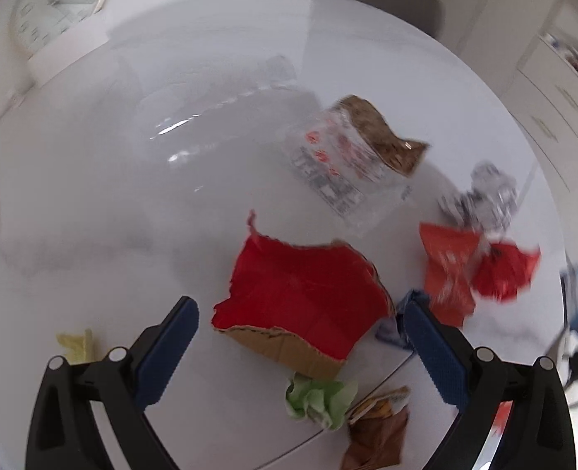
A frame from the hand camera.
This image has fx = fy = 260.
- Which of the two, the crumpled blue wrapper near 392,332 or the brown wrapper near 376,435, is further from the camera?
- the crumpled blue wrapper
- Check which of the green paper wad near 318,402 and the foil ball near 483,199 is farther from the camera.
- the foil ball
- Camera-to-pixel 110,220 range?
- 16 centimetres
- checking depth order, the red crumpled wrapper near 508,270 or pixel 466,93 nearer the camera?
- the red crumpled wrapper near 508,270
